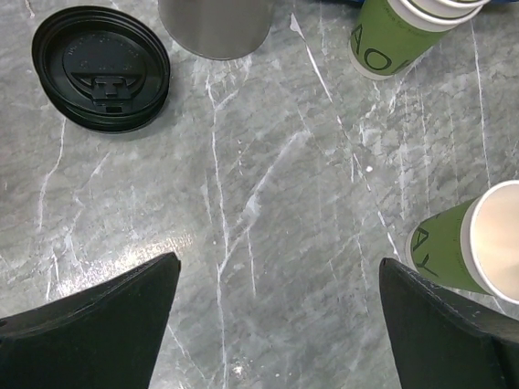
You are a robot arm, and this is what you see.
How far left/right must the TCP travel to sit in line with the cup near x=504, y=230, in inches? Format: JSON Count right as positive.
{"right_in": 7.0}
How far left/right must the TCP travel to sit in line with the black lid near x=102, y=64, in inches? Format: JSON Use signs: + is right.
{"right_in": -5.7}
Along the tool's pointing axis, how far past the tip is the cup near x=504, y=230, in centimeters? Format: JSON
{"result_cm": 9.9}
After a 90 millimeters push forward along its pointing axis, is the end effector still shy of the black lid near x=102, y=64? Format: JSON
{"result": true}
